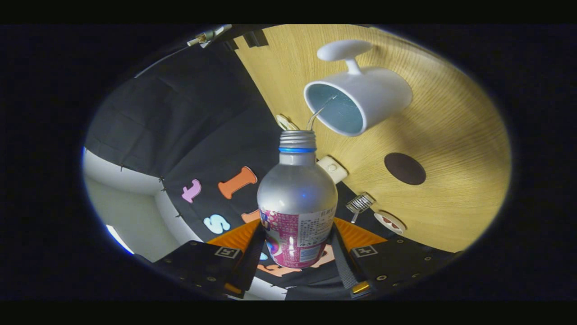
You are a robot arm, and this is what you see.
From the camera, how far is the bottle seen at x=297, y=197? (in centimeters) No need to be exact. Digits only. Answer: 10
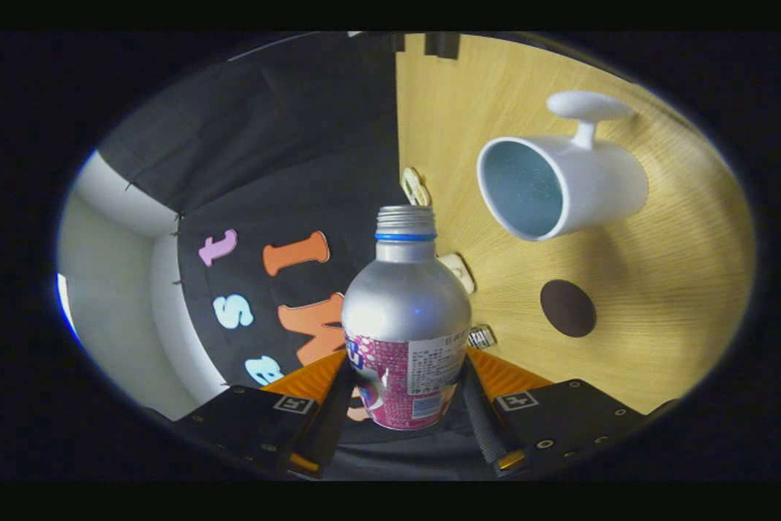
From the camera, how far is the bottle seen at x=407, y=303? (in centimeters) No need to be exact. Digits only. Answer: 9
